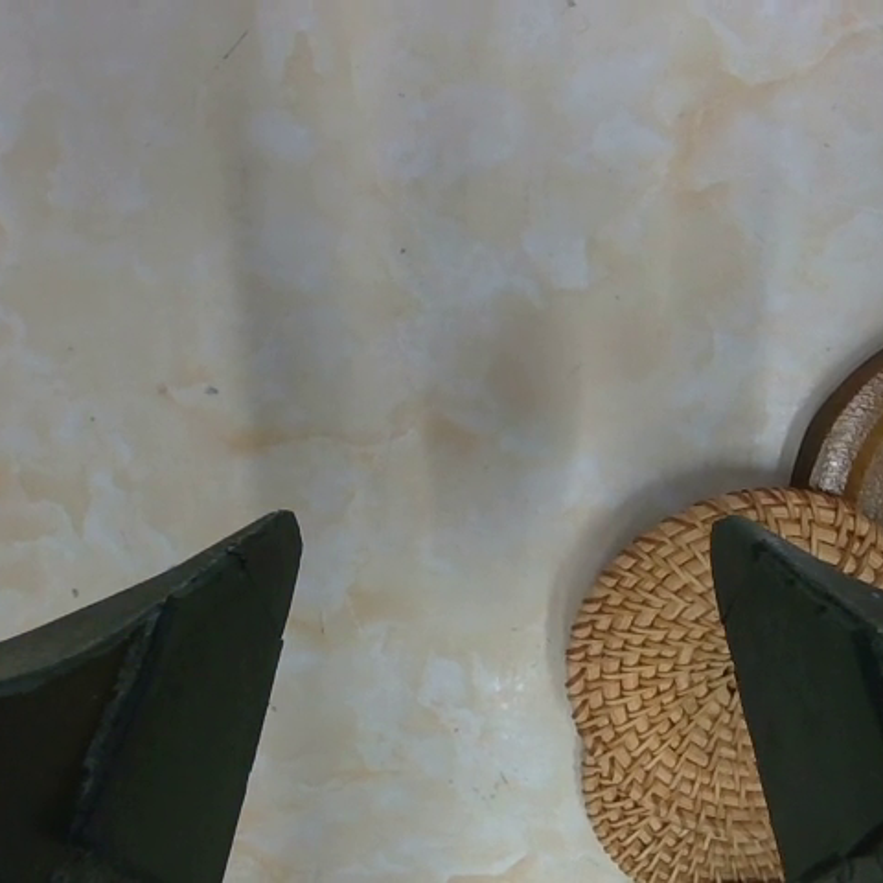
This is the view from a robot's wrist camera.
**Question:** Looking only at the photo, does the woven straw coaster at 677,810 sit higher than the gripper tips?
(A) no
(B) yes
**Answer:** (A) no

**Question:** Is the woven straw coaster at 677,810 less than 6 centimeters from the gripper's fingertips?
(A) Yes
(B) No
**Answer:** (B) No

